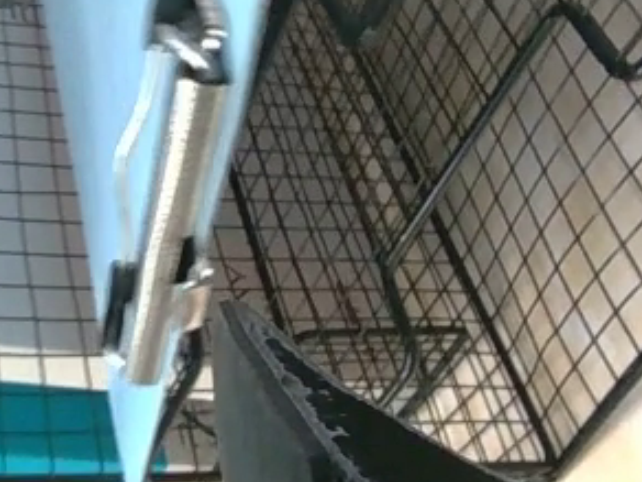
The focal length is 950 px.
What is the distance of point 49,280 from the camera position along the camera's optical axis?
32.3 cm

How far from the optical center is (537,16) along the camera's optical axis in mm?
357

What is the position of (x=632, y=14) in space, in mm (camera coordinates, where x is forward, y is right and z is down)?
(319, 94, -71)

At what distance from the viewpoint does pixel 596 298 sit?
12.96 inches

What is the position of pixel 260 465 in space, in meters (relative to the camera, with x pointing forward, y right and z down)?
(0.107, -0.007, 0.025)

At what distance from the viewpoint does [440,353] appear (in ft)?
1.29

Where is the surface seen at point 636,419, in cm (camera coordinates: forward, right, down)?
(31.7, 9.2, 5.3)

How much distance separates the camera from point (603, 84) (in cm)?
32.7

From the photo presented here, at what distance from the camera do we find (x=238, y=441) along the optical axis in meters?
0.13

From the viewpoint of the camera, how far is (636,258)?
315 millimetres

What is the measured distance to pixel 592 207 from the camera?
0.33m

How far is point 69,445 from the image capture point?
0.38 m
